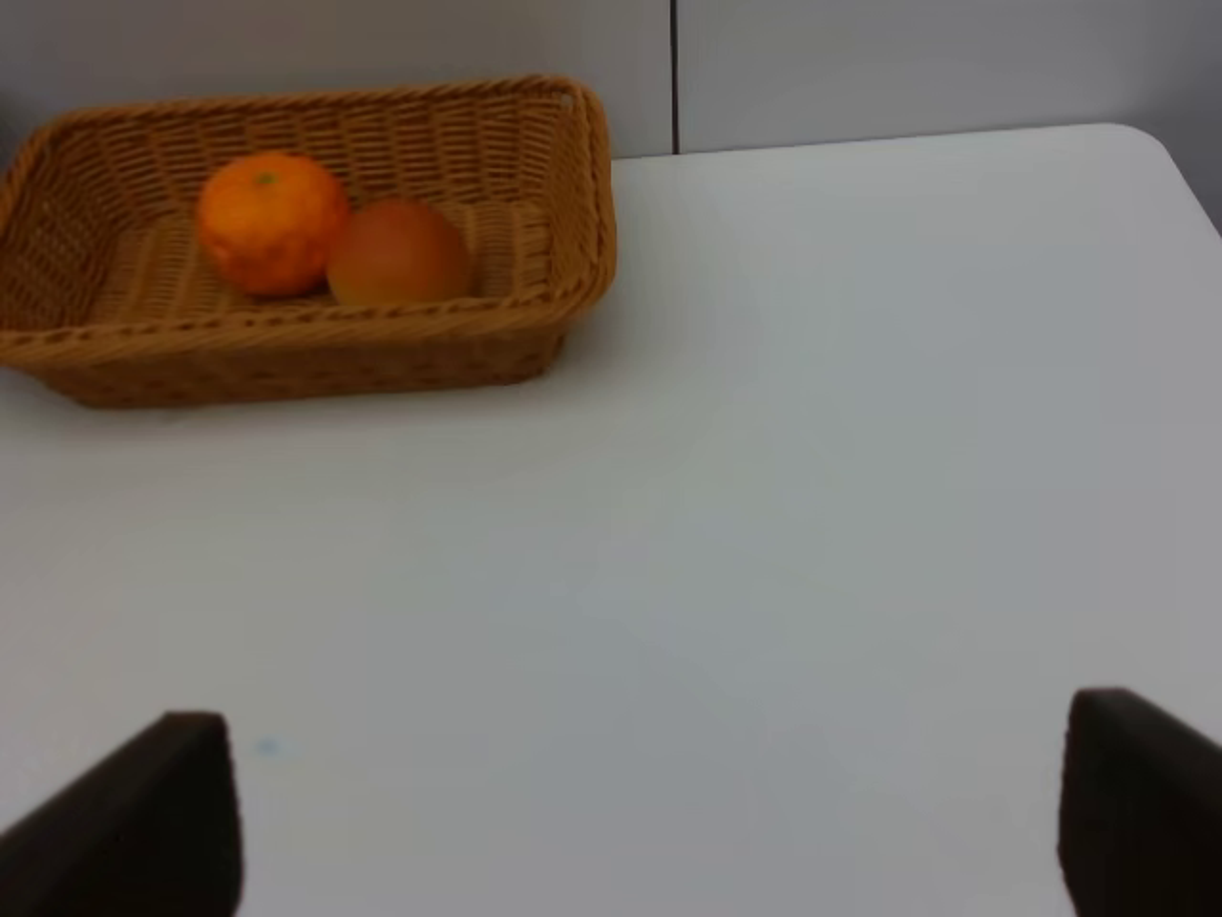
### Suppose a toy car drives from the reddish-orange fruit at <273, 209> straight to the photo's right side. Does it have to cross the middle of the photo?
yes

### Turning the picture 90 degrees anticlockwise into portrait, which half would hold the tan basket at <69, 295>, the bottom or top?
bottom

